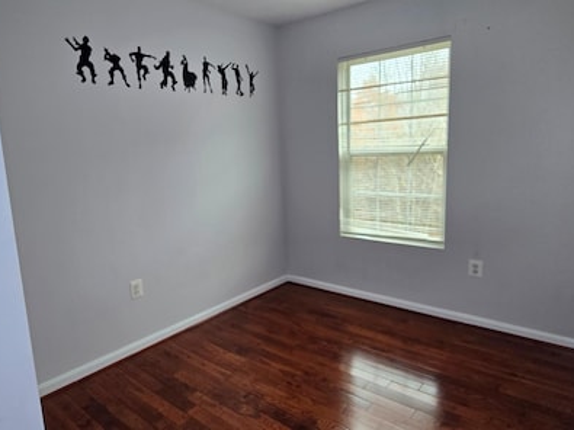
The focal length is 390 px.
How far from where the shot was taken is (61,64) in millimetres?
1941

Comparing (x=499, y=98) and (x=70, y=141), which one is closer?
(x=70, y=141)

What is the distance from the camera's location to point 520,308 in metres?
2.60

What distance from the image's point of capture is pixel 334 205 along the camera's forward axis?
10.7 feet

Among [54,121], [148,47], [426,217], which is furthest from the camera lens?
[426,217]

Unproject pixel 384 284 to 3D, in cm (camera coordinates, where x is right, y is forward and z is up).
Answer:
(75, 311, -54)

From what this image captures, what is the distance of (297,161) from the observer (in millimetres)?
3378

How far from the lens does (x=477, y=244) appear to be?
2693 millimetres

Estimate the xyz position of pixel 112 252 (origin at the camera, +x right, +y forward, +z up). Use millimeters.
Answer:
(-1054, 2261, -223)

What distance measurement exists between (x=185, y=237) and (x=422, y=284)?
5.76 ft

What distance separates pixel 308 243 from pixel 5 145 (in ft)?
7.81

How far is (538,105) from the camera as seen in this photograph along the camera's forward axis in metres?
2.35

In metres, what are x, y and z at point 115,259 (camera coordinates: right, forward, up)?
(-1.05, 2.28, -0.27)

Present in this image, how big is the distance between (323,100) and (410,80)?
0.67 metres

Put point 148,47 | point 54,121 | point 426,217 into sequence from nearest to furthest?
1. point 54,121
2. point 148,47
3. point 426,217

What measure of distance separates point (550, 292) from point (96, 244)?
8.94 feet

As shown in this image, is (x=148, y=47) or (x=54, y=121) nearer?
(x=54, y=121)

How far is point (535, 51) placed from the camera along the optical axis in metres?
2.32

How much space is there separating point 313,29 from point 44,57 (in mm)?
1968

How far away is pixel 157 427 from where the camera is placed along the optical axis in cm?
176

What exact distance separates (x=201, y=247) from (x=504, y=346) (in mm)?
2061

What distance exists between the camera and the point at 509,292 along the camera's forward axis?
263 cm

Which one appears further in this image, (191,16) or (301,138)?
(301,138)
